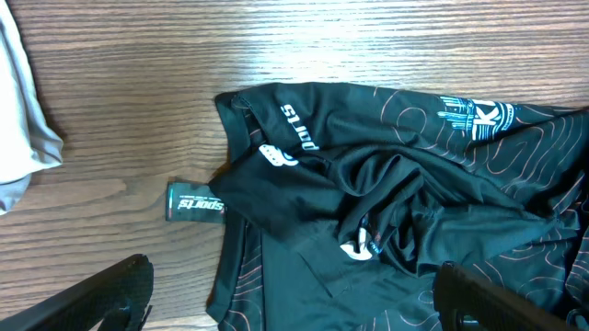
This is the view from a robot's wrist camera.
Q1. Someone sharing the camera's viewpoint is told to glance toward the cloth @ x=385, y=182. With 12 o'clock straight ahead, should they glance nearer 9 o'clock or 3 o'clock?
A1. 3 o'clock

Q2. Pushing the small dark tag @ x=193, y=205 from its left side in the image, would it travel toward the middle or the edge of the photo?
A2. the middle

